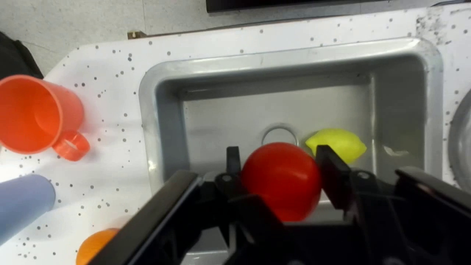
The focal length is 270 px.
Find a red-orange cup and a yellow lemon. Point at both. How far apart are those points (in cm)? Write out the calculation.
Red-orange cup: at (41, 108), depth: about 23.6 cm
Yellow lemon: at (340, 139), depth: about 25.3 cm
Difference in the image plane: about 26.9 cm
Depth difference = 25.3 - 23.6 = 1.7 cm
Straight-line distance = sqrt(difference in the image plane^2 + depth difference^2) = sqrt(26.9^2 + 1.7^2) = 27.0 cm
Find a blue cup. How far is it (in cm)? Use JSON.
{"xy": [27, 191], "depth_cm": 22.0}
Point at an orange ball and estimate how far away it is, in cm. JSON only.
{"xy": [98, 239], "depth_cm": 22.8}
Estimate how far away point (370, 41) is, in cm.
21.5
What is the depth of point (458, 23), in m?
0.209
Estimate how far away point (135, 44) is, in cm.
23.0
